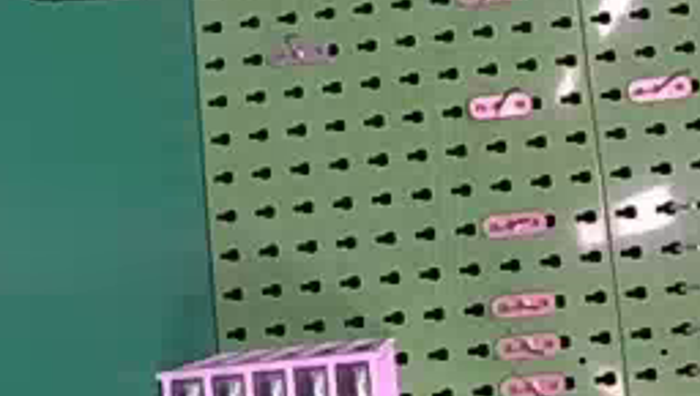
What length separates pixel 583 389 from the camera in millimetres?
668

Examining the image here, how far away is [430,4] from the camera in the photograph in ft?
2.533

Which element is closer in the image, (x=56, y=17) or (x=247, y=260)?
(x=56, y=17)

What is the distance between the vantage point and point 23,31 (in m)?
0.503

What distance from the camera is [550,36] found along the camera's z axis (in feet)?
2.391

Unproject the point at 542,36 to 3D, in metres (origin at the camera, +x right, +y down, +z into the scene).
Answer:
(0.244, -0.204, 0.731)

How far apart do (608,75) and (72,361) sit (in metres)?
0.649

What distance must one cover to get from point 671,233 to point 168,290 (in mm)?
584

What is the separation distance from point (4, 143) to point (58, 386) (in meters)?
0.187

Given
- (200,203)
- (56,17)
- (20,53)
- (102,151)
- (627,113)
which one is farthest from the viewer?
(200,203)

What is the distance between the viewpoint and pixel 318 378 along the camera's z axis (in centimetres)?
57.5

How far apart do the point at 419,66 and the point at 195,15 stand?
304mm

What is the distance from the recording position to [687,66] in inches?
27.29

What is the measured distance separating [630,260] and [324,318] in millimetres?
383

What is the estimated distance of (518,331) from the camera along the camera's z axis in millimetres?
691

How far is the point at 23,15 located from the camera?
50.5 cm

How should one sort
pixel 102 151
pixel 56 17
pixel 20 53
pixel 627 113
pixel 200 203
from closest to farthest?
1. pixel 20 53
2. pixel 56 17
3. pixel 102 151
4. pixel 627 113
5. pixel 200 203

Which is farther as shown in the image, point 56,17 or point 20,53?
point 56,17

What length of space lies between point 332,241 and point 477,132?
0.227 metres

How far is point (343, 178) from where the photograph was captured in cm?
75.5

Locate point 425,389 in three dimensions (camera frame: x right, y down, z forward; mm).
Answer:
(92, 234, 703)

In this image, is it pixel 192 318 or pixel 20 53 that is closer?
pixel 20 53

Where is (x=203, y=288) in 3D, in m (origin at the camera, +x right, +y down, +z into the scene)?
(-0.173, 0.110, 0.737)
